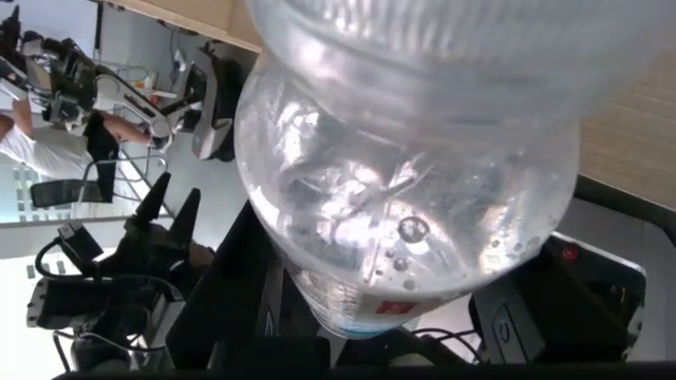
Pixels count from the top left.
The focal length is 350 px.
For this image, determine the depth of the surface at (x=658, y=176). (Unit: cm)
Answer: 29.5
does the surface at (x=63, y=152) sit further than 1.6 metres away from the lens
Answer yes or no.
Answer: yes
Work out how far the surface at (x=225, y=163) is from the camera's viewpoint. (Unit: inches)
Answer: 94.4
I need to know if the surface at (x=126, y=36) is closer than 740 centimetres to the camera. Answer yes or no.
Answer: yes
